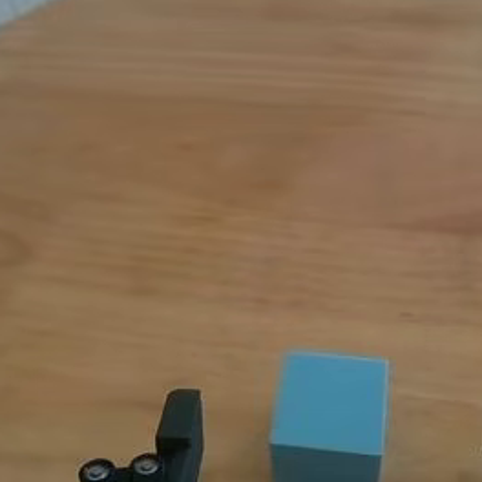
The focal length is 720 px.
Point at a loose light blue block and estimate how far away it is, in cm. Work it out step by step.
Pixel: (331, 426)
Edges: (273, 419), (385, 434)
Size in the image = √((385 - 273)² + (434 - 419)²) = 113 px
Physical size ≈ 3.0 cm
Distance = focal length × physical size / size in the image = 720 × 3.0 / 113 = 19.1 cm
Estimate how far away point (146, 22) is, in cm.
40.1
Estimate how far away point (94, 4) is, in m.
0.415
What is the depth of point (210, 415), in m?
0.227
